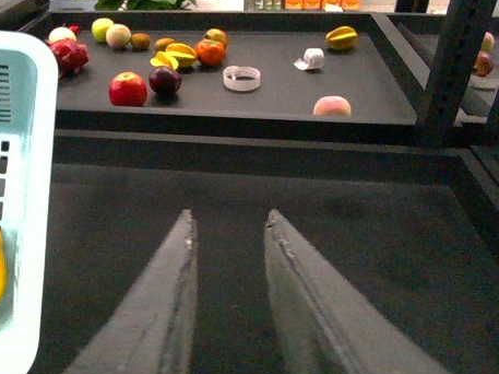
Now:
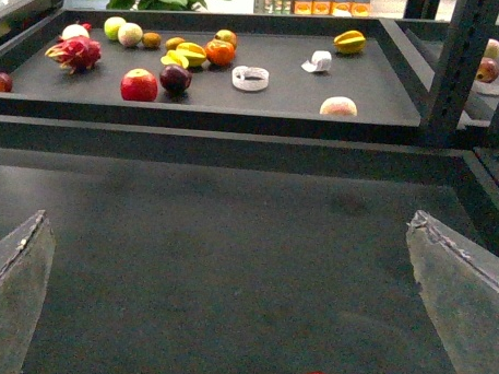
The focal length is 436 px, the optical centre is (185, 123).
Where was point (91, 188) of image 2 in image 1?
[79, 199]
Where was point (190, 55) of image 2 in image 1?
[180, 56]
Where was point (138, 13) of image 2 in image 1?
[126, 13]
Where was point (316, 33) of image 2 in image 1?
[307, 29]
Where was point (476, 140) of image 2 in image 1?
[473, 138]
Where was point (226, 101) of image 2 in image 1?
[218, 102]
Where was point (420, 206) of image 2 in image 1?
[419, 209]
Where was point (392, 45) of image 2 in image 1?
[385, 40]
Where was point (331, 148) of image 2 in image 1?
[326, 150]
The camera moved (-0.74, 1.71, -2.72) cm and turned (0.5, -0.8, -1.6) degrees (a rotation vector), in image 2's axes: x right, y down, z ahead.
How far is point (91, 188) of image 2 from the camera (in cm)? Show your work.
Same point in image 1: (79, 199)
Lens distortion: small
Corrected for the turn = (79, 199) rotated by (-0.5, 0.8, 1.6) degrees = (83, 200)
Shift in y = 200 - 188 = 12 px
Pixels from centre = 200 - 123 = 77 px
Depth = (focal length × move down - pixels from centre × move ahead) / shift = (436 × 1.71 - 77 × (-2.72)) / 12 = (745.56 - (-209.44)) / 12 = 955 / 12 = 79.6 cm
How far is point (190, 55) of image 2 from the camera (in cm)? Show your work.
Same point in image 1: (180, 56)
Lens distortion: small
Corrected for the turn = (180, 56) rotated by (-0.5, 0.8, 1.6) degrees = (188, 60)
Shift in y = 60 - 55 = 5 px, too small to triangulate
Depth ≈ 127.8 cm
